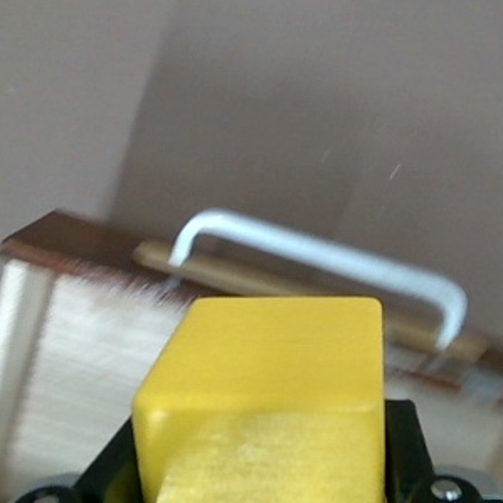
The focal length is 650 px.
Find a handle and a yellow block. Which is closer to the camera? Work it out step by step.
Handle: pixel (375, 271), depth ≈ 36.7 cm
Yellow block: pixel (256, 411), depth ≈ 13.0 cm
Compare the depths: 13.0 < 36.7
Closer to the camera: yellow block
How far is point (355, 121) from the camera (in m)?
0.489
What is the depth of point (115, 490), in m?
0.121
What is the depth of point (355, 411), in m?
0.129
